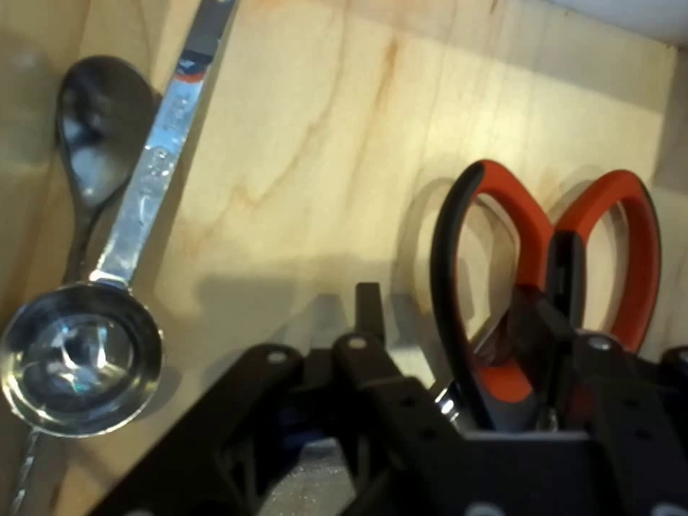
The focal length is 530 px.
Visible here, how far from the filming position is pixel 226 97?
178 millimetres

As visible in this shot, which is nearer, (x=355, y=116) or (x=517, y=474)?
(x=517, y=474)

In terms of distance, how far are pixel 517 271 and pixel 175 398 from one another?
12.8 cm

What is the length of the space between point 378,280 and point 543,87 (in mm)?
98

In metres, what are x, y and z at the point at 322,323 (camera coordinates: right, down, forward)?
(-0.007, 0.023, 0.187)

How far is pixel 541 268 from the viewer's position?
0.609ft

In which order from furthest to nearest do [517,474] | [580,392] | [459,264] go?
[459,264] > [580,392] > [517,474]

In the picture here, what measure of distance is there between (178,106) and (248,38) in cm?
3.5

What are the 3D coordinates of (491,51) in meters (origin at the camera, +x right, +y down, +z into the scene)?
(0.055, -0.077, 0.196)

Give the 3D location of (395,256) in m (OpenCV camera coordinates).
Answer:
(0.019, 0.000, 0.192)

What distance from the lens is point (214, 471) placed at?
8.6cm

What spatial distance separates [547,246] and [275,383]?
0.395 ft

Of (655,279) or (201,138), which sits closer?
(201,138)

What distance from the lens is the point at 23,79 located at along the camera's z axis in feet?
0.444

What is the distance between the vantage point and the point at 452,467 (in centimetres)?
7.7

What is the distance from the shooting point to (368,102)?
0.188 m

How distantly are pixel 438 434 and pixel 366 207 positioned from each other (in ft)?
0.369

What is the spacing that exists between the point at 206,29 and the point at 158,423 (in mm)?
131

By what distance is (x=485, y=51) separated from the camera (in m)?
0.196

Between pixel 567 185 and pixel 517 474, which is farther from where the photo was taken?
pixel 567 185

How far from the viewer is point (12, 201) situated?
0.144m

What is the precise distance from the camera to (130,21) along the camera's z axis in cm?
17.0

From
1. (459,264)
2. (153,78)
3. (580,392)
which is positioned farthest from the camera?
(459,264)
